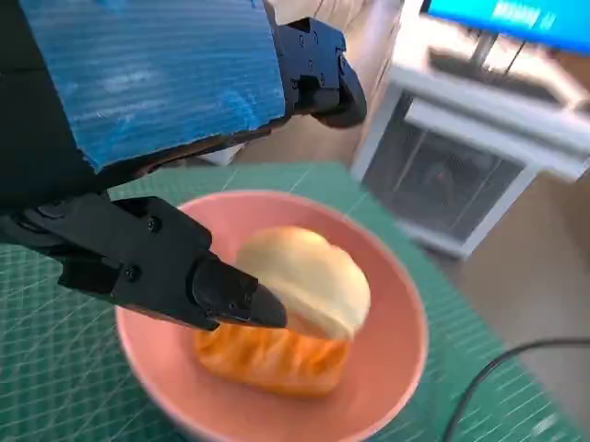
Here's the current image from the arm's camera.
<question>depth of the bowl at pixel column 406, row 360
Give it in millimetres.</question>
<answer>224 millimetres</answer>
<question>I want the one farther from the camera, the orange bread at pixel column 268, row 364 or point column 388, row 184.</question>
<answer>Point column 388, row 184</answer>
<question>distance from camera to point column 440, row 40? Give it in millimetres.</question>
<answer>1160 millimetres</answer>
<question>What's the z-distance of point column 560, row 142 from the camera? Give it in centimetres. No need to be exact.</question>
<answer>90 centimetres</answer>
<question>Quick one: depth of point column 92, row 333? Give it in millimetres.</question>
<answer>276 millimetres</answer>
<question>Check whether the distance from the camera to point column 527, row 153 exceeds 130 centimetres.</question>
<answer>No</answer>
